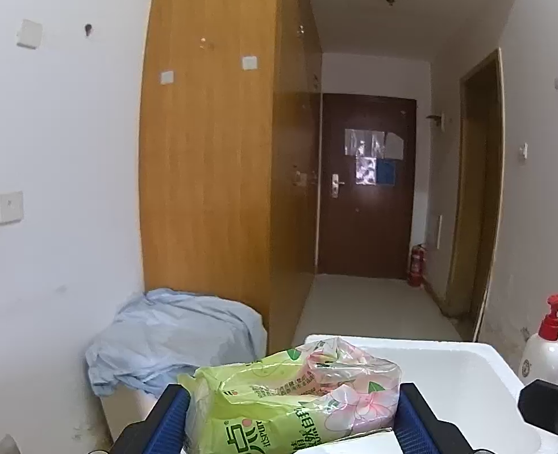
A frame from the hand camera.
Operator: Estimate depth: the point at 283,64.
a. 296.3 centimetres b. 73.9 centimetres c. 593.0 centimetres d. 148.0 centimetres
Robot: d
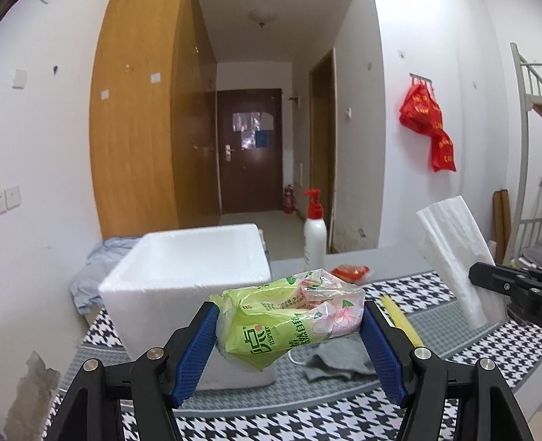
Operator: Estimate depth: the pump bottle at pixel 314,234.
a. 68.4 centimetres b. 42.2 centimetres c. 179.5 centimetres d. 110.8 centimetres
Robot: b
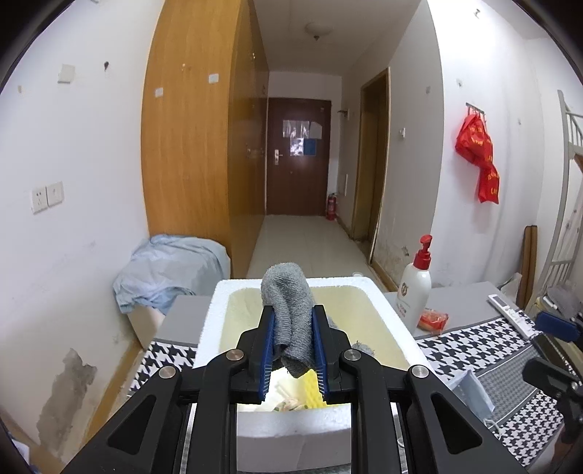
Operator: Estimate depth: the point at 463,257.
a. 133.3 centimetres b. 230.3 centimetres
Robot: a
